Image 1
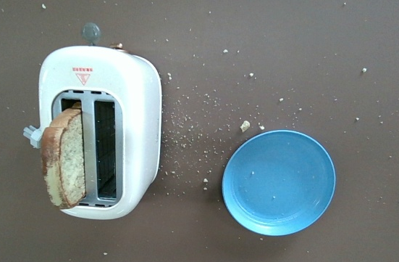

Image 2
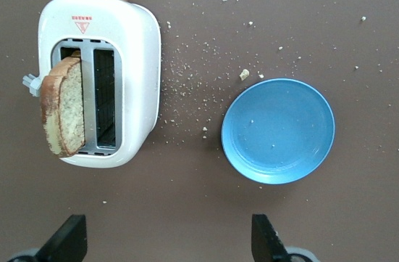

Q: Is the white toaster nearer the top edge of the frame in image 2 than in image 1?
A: yes
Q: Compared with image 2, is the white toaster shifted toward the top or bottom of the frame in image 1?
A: bottom
